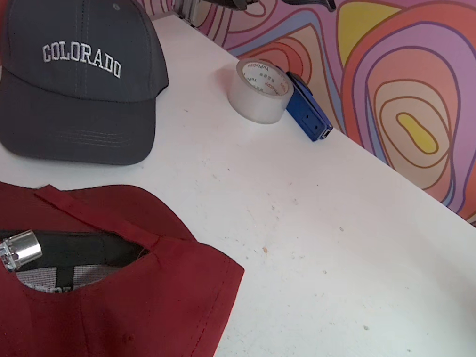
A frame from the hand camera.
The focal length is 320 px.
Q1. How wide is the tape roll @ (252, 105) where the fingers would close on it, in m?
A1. Somewhere near 0.092 meters.

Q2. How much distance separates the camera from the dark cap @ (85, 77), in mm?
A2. 372 millimeters from the camera.

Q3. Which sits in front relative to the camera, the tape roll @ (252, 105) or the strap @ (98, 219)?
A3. It looks like the strap is nearer.

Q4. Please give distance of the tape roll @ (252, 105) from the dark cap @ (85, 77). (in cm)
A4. 22.7 centimeters or so.

